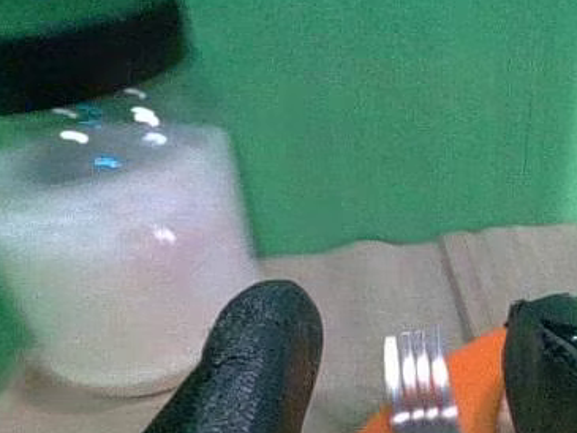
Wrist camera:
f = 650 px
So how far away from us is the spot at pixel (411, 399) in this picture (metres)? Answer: 0.229 m
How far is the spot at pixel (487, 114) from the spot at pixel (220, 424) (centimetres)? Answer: 28.3 cm
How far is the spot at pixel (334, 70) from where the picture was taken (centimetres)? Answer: 30.8 cm
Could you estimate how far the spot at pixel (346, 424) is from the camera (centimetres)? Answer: 25.5 cm
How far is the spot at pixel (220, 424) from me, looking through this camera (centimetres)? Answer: 6.5 cm
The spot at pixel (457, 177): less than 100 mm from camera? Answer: No
